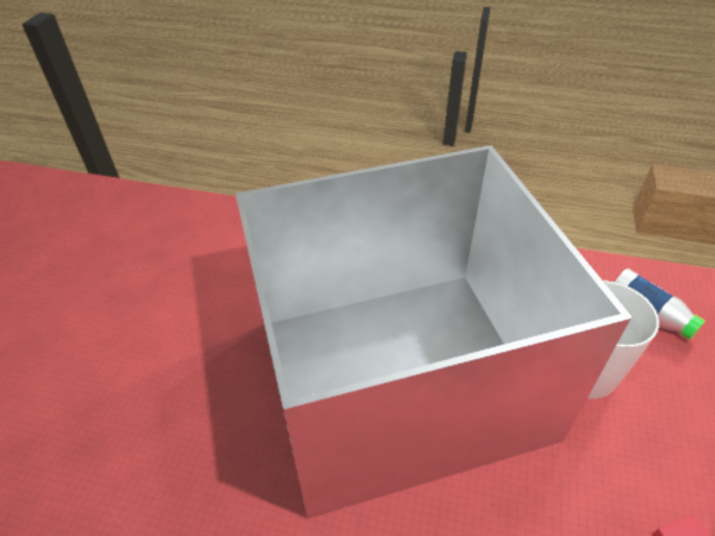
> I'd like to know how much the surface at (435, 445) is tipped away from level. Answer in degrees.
90
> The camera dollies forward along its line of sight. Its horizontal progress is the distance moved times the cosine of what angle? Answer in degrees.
46
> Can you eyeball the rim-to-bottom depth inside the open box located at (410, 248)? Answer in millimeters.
217
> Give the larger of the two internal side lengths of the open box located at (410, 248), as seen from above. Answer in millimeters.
285
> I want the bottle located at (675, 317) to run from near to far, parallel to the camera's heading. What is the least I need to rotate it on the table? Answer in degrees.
40
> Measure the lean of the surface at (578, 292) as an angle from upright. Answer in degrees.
0
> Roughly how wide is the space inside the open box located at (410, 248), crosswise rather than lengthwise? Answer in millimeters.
254
